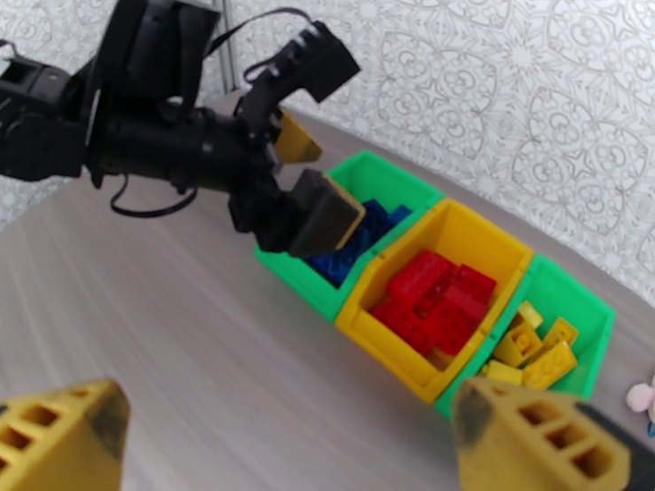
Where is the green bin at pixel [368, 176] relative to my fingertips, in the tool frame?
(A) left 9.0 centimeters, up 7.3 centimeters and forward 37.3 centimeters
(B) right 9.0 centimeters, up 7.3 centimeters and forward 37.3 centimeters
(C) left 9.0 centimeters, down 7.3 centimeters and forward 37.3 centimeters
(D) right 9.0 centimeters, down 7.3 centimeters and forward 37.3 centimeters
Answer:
D
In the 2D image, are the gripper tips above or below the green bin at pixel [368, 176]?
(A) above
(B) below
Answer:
B
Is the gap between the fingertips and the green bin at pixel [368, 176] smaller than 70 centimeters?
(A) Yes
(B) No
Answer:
A
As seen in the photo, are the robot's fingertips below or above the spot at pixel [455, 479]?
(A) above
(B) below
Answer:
A
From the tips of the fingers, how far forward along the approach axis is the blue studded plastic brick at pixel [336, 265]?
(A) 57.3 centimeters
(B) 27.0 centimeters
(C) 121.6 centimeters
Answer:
B
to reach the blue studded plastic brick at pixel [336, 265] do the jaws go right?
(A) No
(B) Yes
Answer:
B
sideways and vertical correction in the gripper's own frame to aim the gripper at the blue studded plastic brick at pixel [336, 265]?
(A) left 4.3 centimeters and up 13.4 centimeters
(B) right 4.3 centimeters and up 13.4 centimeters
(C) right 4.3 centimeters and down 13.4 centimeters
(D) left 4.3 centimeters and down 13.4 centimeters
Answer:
C
